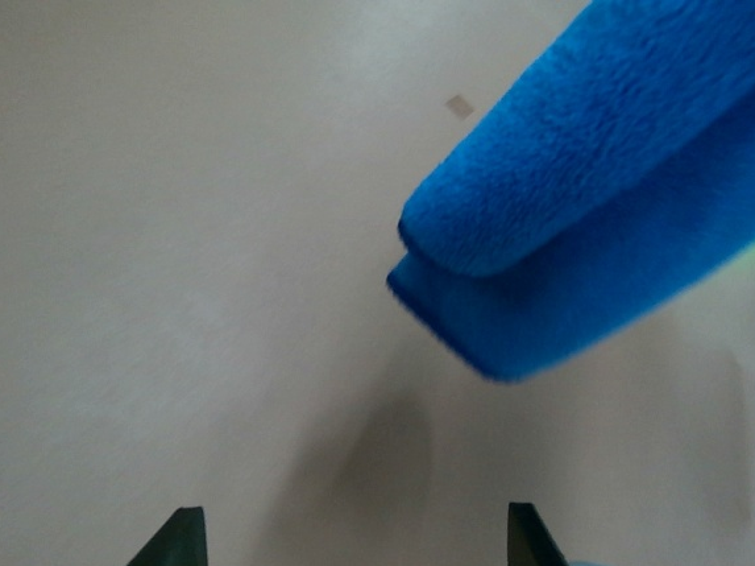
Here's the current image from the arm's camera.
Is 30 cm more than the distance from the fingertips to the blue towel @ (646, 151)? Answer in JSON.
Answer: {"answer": true}
